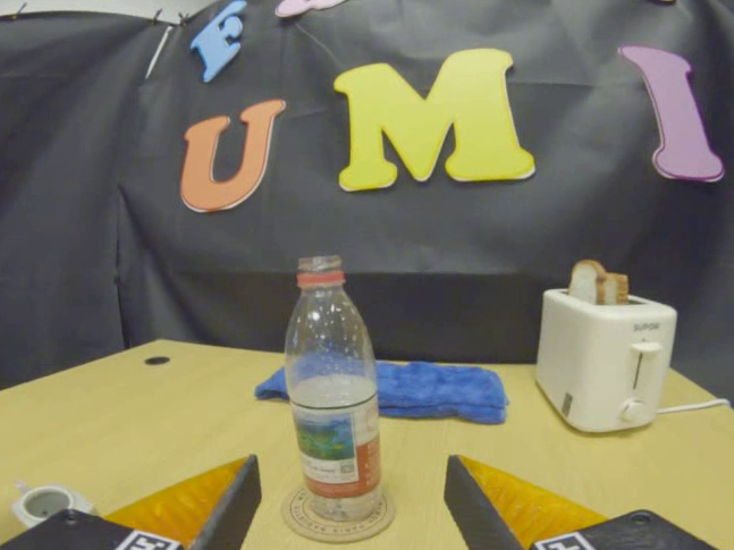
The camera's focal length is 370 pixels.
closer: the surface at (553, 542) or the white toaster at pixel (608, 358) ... the surface at (553, 542)
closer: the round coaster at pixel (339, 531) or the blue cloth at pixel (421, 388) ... the round coaster
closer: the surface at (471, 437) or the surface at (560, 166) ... the surface at (471, 437)
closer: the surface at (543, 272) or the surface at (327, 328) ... the surface at (327, 328)
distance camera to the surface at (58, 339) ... 756 mm
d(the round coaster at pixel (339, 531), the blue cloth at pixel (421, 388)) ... 289 mm
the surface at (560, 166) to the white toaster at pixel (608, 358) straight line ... 353 mm
